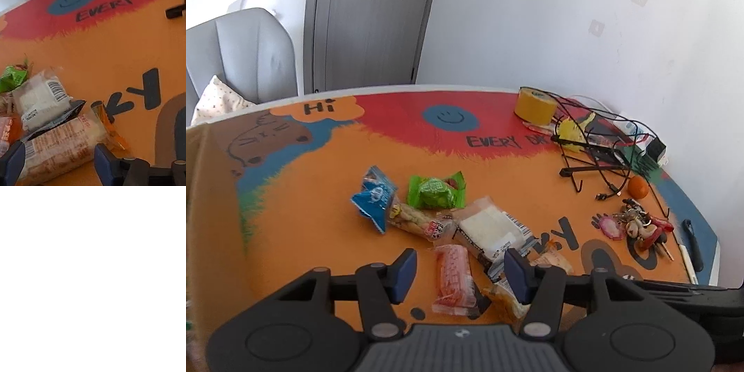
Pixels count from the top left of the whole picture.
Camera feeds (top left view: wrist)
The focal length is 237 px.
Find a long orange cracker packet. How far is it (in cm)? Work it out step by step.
Position in the image: (61, 148)
Edge pixels: (53, 129), (70, 170)
Size in pixels = √((70 - 53)² + (170 - 129)²) = 44 px
True size ≈ 3.7 cm
Depth = focal length × true size / size in pixels = 237 × 3.7 / 44 = 19.9 cm
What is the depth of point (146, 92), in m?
0.213
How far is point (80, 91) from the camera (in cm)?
25.2
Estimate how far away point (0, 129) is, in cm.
23.1
